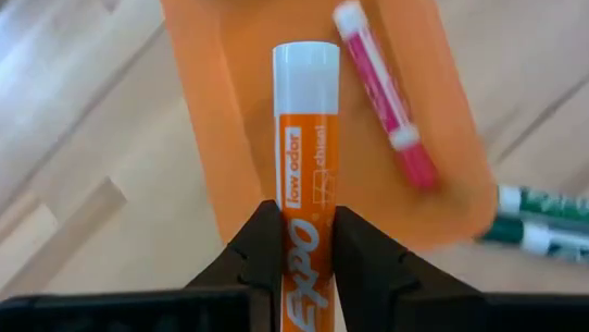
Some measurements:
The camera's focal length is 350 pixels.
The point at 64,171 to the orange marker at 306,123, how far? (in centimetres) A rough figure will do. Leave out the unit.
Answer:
24
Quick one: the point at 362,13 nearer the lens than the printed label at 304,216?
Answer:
no
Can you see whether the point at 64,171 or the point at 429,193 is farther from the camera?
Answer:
point at 64,171
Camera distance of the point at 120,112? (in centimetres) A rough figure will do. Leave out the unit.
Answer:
25
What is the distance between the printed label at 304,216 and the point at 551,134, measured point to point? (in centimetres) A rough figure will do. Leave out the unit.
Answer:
20
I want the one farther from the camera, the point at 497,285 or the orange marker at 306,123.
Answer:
point at 497,285
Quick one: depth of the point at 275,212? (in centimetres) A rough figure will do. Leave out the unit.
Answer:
10
